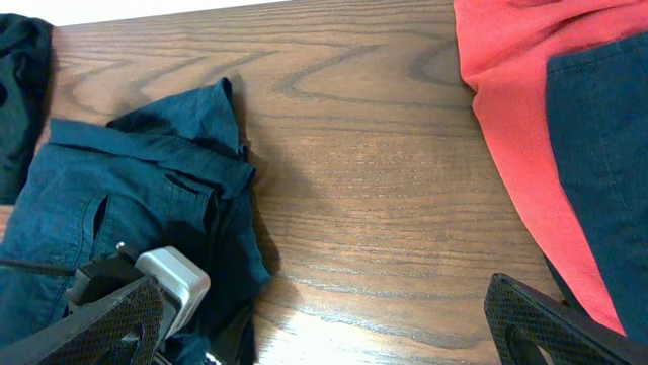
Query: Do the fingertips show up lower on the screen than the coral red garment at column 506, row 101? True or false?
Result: True
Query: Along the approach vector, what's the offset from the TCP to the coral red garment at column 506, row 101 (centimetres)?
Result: 20.2 centimetres
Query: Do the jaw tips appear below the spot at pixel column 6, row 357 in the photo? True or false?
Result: False
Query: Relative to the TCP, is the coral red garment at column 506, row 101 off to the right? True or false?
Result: True
